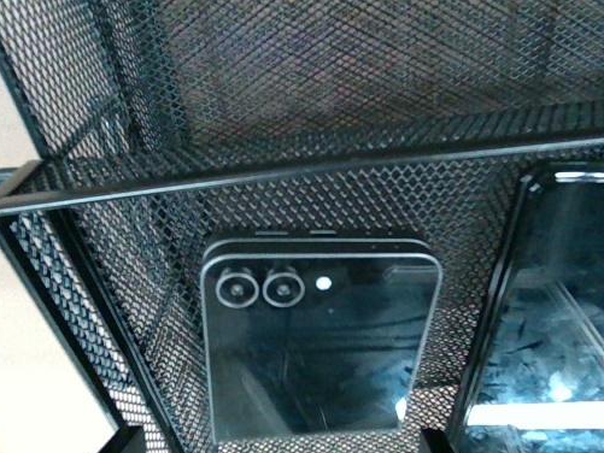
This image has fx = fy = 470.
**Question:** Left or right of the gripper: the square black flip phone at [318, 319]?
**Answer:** right

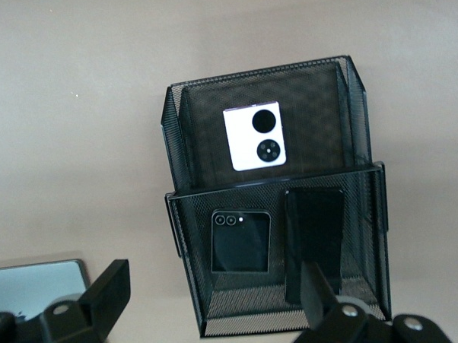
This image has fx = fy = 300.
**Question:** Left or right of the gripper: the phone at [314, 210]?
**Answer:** right

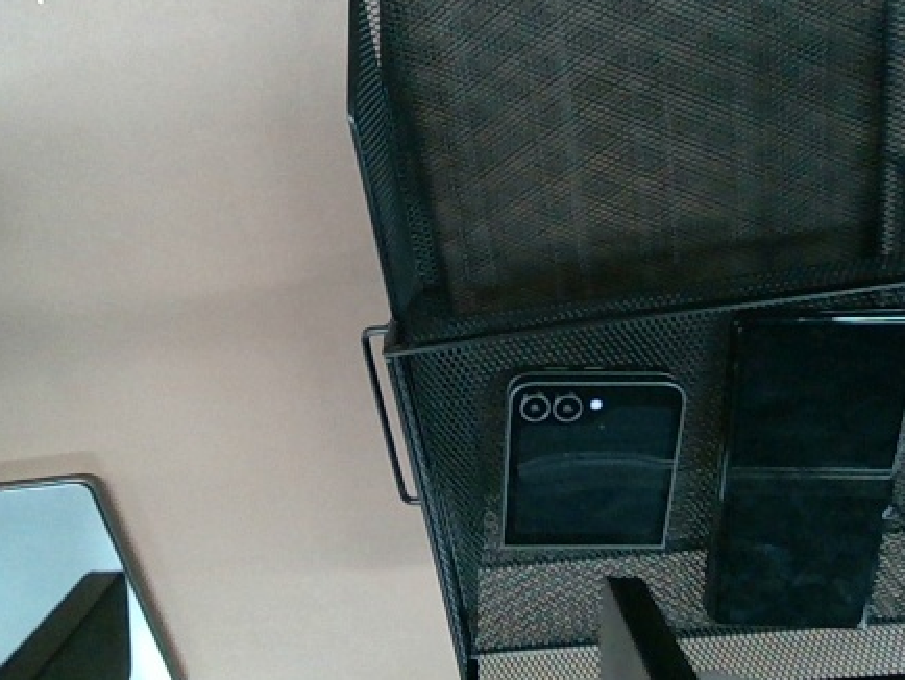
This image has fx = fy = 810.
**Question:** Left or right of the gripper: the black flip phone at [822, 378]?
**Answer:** right

